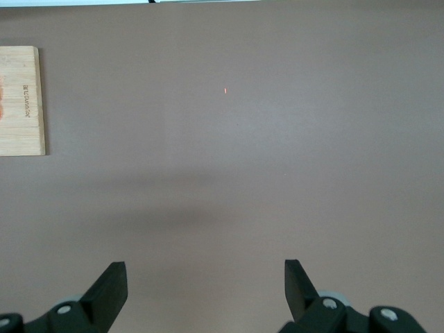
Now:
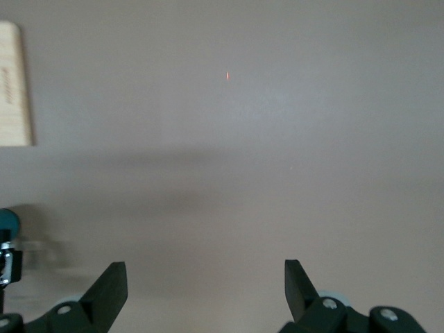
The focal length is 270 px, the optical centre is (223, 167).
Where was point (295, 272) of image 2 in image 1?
on the gripper
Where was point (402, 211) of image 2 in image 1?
[390, 214]
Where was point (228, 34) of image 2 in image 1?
[225, 54]
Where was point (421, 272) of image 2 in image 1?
[411, 273]
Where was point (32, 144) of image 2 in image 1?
[46, 153]
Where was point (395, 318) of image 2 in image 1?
on the gripper
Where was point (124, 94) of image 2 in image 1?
[131, 107]
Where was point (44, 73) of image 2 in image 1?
[59, 90]
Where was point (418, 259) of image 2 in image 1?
[408, 260]
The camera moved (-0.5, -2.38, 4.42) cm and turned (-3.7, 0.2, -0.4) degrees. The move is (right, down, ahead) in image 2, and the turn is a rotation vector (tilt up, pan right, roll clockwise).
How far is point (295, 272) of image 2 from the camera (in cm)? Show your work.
In image 1: it moves with the camera, so can't triangulate
Depth ≈ 13.1 cm
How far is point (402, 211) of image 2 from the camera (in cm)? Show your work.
In image 1: (390, 214)
Lens distortion: small
Corrected for the turn = (390, 214) rotated by (3.7, -0.2, 0.4) degrees = (387, 197)
Parallax in x = 387 - 402 = -15 px
Pixels from centre = 387 - 223 = 164 px
Depth = (focal length * move right - pixels from centre * move ahead) / parallax = (270 * (-0.5) - 164 * 4.42) / (-15) = (-135 - 724.88) / (-15) = -859.88 / (-15) = 57.3 cm
